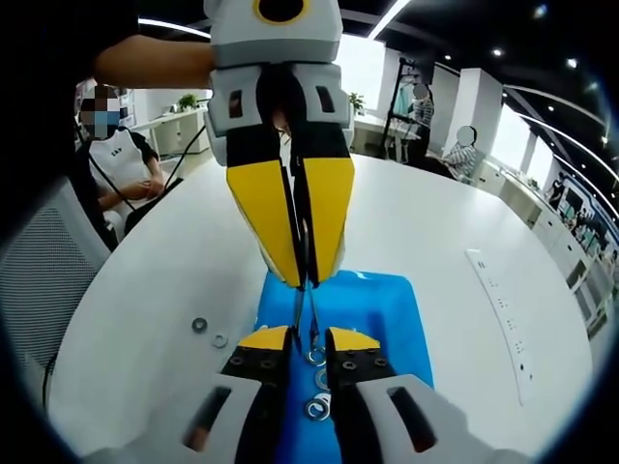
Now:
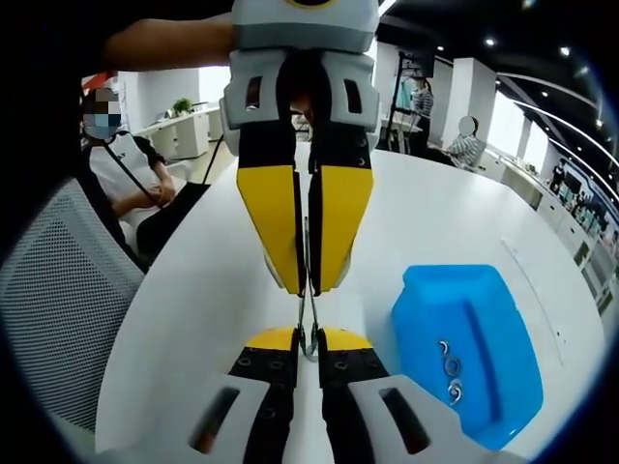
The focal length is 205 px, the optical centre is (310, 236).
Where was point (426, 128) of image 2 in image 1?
[425, 136]
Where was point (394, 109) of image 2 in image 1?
[391, 115]
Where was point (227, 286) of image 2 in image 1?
[159, 266]
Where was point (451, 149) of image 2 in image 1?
[448, 158]
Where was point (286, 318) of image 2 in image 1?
[188, 296]
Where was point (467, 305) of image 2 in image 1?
[376, 320]
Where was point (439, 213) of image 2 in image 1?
[389, 218]
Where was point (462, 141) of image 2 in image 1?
[461, 151]
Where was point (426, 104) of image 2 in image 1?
[426, 113]
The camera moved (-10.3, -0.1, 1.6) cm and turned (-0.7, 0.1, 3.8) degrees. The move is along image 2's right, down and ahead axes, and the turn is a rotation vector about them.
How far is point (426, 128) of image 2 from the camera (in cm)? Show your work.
In image 1: (425, 136)
Lens distortion: too large to triangulate
Depth ~ 174.7 cm
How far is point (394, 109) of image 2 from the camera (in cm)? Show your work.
In image 1: (391, 115)
Lens distortion: too large to triangulate
Depth ~ 140.9 cm
